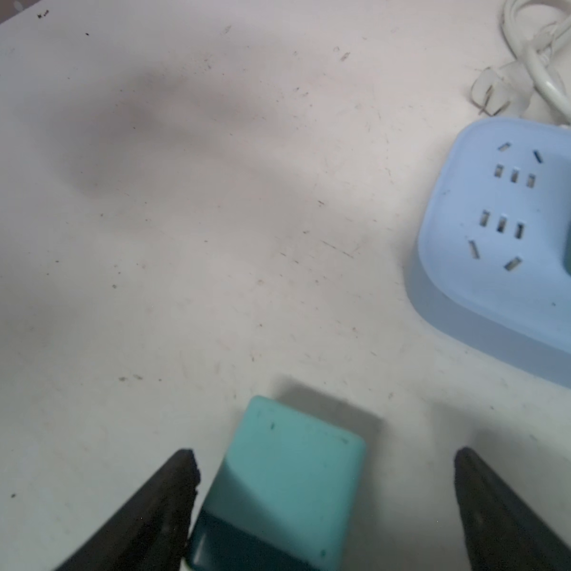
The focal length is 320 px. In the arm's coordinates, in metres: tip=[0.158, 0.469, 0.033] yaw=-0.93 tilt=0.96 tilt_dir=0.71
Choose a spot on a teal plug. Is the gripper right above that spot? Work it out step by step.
Teal plug: at (286, 484)
Spot straight below the gripper: (322, 463)
Gap right in the picture ≈ -0.009 m
Gap up in the picture ≈ -0.005 m
Picture right, in the arm's axes = (cos(yaw), sin(yaw)) = (cos(-0.93), sin(-0.93)) = (0.598, -0.802)
Picture up, in the arm's axes = (-sin(yaw), cos(yaw)) = (0.802, 0.598)
Move = gap right × picture right + gap up × picture up = -0.009 × (0.598, -0.802) + (-0.005) × (0.802, 0.598) = (-0.009, 0.004) m
New position = tip + move = (0.158, 0.469) + (-0.009, 0.004) = (0.149, 0.473) m
Length of the move = √((-0.009)² + 0.004²) = 0.010 m
Lined up (within 0.02 m)? 0.010 < 0.02, so yes
